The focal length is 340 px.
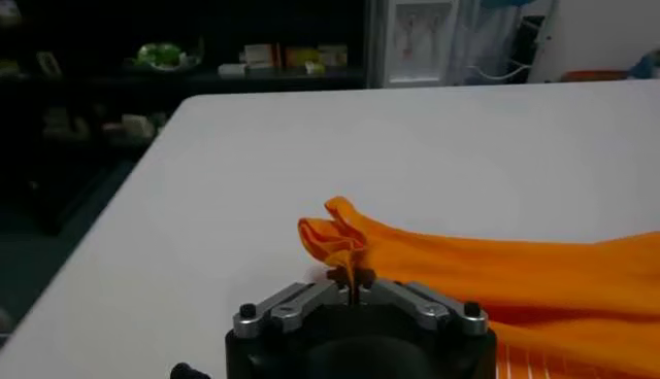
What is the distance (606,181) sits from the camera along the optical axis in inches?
14.91

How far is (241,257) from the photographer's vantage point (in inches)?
11.87

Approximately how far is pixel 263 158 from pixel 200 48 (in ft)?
5.135

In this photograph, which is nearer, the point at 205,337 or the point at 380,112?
the point at 205,337

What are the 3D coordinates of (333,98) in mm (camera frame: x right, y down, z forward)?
(1, -160, 577)

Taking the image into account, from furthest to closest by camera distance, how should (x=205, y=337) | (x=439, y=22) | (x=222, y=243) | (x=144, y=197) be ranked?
(x=439, y=22)
(x=144, y=197)
(x=222, y=243)
(x=205, y=337)

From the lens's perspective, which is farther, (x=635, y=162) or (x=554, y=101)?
(x=554, y=101)

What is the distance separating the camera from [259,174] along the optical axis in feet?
1.326

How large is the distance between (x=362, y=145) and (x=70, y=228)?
164.8 centimetres

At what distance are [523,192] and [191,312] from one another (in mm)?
347

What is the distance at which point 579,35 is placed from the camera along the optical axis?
180.5 centimetres

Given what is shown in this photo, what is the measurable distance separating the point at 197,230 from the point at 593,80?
2.346m

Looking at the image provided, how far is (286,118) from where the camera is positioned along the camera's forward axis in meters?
0.519

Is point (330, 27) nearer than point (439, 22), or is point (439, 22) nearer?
point (439, 22)

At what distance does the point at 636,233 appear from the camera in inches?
12.35

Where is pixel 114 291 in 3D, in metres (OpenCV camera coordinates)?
(-0.179, 0.081, 0.275)

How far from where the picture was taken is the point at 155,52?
155.4 centimetres

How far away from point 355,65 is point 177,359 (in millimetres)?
1712

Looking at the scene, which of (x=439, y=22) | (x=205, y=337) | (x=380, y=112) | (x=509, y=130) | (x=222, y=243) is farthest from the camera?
(x=439, y=22)

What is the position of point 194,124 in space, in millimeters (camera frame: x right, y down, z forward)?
(-210, -104, 512)

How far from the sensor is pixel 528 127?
0.482 m

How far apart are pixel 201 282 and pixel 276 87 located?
1722mm

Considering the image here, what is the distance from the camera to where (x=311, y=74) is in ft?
5.279
